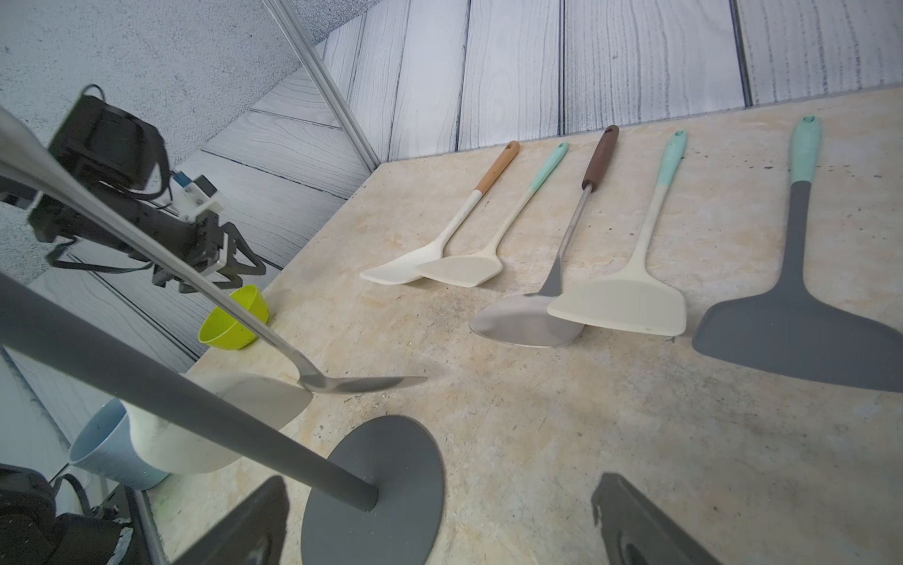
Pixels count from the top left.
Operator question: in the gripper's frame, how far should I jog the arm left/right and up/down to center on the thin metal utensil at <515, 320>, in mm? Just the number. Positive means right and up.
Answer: (62, -58)
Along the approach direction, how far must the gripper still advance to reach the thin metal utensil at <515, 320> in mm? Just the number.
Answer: 191
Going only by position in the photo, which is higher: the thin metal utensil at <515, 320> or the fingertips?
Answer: the thin metal utensil at <515, 320>
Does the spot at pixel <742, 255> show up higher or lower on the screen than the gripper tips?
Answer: higher
